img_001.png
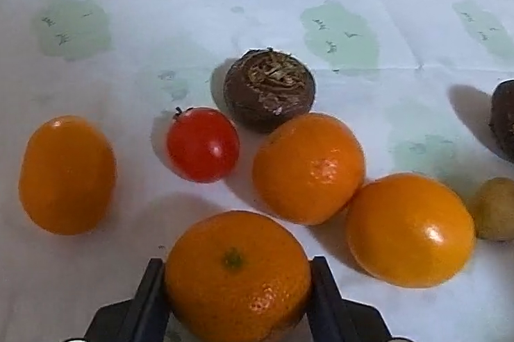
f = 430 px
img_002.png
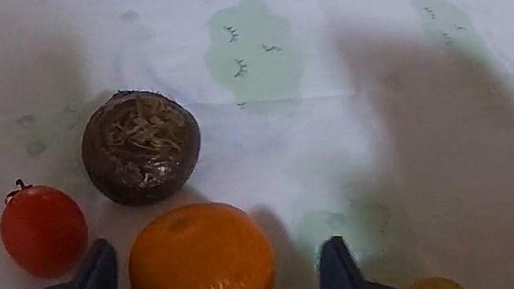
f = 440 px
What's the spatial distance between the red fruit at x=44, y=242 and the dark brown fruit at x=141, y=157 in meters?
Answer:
Roughly 0.040 meters.
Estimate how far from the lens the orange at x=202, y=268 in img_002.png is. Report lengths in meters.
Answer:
Roughly 0.103 meters.
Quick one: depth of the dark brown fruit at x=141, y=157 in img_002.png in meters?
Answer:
Looks like 0.135 meters.
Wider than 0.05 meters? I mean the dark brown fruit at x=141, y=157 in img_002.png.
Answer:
No
